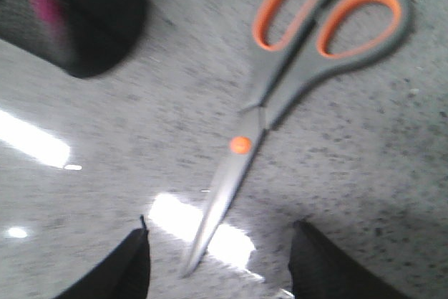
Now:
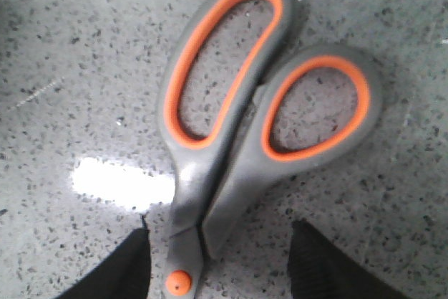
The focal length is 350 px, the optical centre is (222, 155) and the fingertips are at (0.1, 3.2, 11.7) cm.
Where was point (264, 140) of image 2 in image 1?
[319, 44]
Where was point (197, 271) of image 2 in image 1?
[254, 139]
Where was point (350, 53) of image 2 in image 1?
out of view
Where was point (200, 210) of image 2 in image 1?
[264, 93]
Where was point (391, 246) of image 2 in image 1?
[410, 134]
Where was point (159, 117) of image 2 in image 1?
[249, 34]
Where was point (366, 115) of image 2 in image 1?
[396, 25]
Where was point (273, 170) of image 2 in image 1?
[323, 64]
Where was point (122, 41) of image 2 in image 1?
out of view
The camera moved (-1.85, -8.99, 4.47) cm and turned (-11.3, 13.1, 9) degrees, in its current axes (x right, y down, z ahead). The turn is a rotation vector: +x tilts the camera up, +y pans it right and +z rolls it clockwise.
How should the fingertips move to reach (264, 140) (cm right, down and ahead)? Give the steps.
In image 1: (319, 44)
Lens distortion: small
With the camera's turn undone = (319, 44) rotated by (11.3, -13.1, -9) degrees = (217, -42)
Disparity in y = -42 − 140 = -182 px
Pixels from centre = -42 − 155 = -197 px
Depth = (focal length × move down − pixels from centre × move ahead) / disparity = (350 × (-8.99) − (-197) × 4.47) / (-182) = (-3146.5 − (-880.59)) / (-182) = -2265.91 / (-182) = 12.5 cm
Right of the camera = (x − centre x) × depth / focal length = (264 − 222) × 12.5 / 350 = 1.5 cm
Down from the camera = (y − centre y) × depth / focal length = (140 − 155) × 12.5 / 350 = -0.5 cm
Offset = (right, down, depth) − fingertips = (1.5, -0.5, 12.5) − (0.1, 3.2, 11.7) = (1.4, -3.7, 0.8) cm
If I closed now, would that point be between the fingertips? no
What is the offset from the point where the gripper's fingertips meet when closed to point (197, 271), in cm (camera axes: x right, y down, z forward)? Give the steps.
In image 1: (254, 139)
Lens distortion: small
With the camera's turn undone = (254, 139) rotated by (11.3, -13.1, -9) degrees = (165, 69)
Disparity in y = 69 − 271 = -202 px
Pixels from centre = 69 − 155 = -86 px
Depth = (focal length × move down − pixels from centre × move ahead) / disparity = (350 × (-8.99) − (-86) × 4.47) / (-202) = (-3146.5 − (-384.42)) / (-202) = -2762.08 / (-202) = 13.7 cm
Right of the camera = (x − centre x) × depth / focal length = (197 − 222) × 13.7 / 350 = -1.0 cm
Down from the camera = (y − centre y) × depth / focal length = (271 − 155) × 13.7 / 350 = 4.5 cm
Offset = (right, down, depth) − fingertips = (-1.0, 4.5, 13.7) − (0.1, 3.2, 11.7) = (-1.1, 1.3, 2.0) cm
If I closed now, would that point be between the fingertips? no
